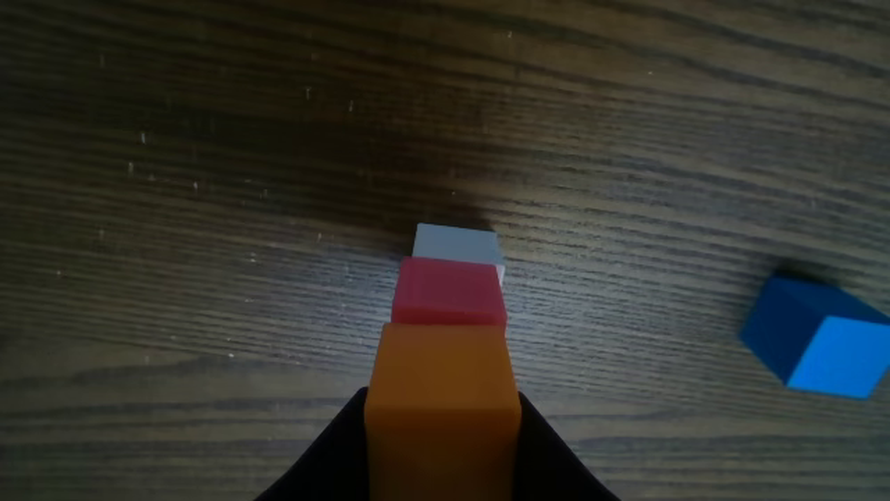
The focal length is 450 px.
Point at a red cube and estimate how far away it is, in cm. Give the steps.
Location: (451, 291)
Edge pixels: (397, 289), (502, 294)
Size in pixels = √((502 − 397)² + (294 − 289)²) = 105 px
True size ≈ 2.5 cm
Distance from the camera = focal length × true size ÷ size in pixels = 450 × 2.5 ÷ 105 = 10.7 cm
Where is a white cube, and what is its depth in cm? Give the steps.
Location: (456, 244)
Edge pixels: (416, 232), (501, 258)
Size in pixels = √((501 − 416)² + (258 − 232)²) = 89 px
True size ≈ 2.8 cm
Distance from the camera = focal length × true size ÷ size in pixels = 450 × 2.8 ÷ 89 = 14.2 cm
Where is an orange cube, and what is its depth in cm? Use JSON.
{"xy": [444, 390], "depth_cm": 8.0}
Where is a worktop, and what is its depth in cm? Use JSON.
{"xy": [209, 209], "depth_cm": 14.7}
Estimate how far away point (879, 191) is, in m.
0.14
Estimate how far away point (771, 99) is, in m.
0.13
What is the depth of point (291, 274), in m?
0.15
